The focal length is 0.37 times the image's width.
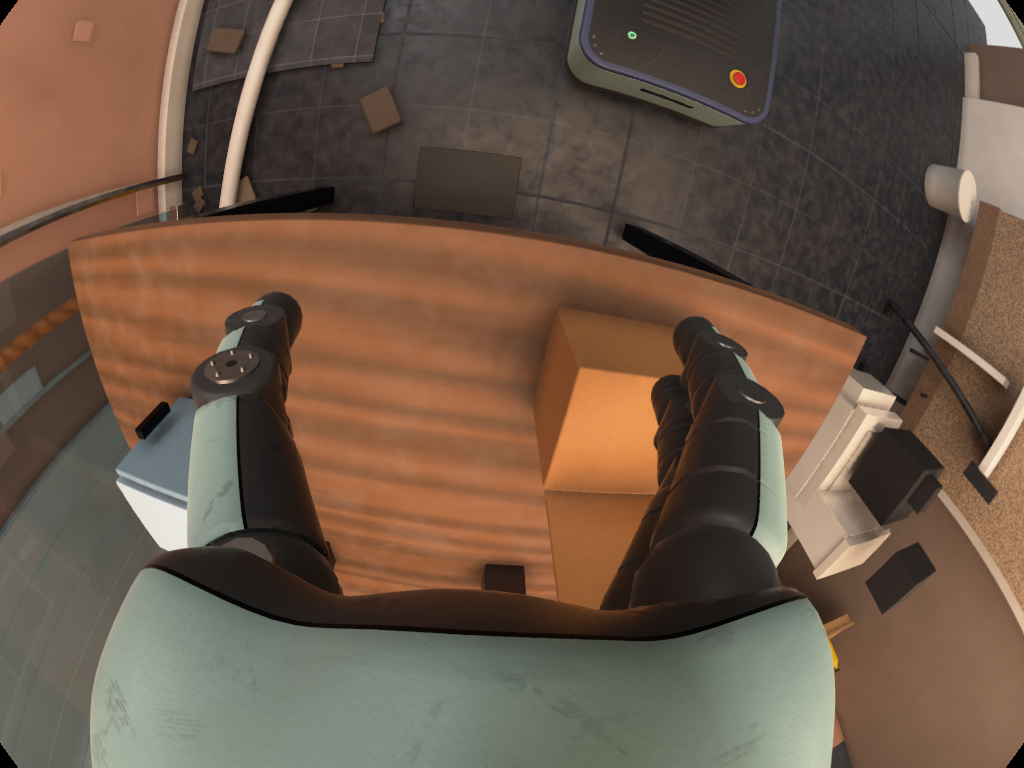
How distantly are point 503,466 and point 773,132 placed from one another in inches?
50.92

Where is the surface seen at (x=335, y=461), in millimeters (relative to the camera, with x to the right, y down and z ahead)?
(-193, 85, 376)

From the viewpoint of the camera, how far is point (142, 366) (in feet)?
0.986

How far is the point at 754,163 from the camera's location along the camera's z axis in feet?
2.855

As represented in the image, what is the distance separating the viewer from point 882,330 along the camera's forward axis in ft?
3.868

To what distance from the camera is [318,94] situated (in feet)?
2.440

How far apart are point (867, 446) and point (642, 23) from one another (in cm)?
153.3

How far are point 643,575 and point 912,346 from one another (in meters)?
2.377

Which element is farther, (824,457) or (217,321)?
(824,457)

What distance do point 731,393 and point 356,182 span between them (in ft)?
3.653

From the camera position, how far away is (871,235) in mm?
950

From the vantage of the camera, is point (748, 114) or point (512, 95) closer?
point (748, 114)

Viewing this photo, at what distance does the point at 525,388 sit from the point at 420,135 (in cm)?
88.7

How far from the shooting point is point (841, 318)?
3.780 ft

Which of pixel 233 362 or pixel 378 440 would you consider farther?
pixel 378 440

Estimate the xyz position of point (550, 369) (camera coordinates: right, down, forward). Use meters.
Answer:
(0.029, -0.011, 0.285)

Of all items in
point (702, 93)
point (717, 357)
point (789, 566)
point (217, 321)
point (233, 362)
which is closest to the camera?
point (233, 362)

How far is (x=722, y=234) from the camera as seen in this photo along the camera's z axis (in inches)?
39.48

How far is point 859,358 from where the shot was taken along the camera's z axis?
4.131 ft

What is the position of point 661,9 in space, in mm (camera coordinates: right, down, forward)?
(322, -806, 476)

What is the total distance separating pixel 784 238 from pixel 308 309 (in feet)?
4.566

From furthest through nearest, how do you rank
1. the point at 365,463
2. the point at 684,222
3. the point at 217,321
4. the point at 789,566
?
the point at 789,566 > the point at 684,222 > the point at 365,463 > the point at 217,321

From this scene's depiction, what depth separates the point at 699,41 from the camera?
1.675ft
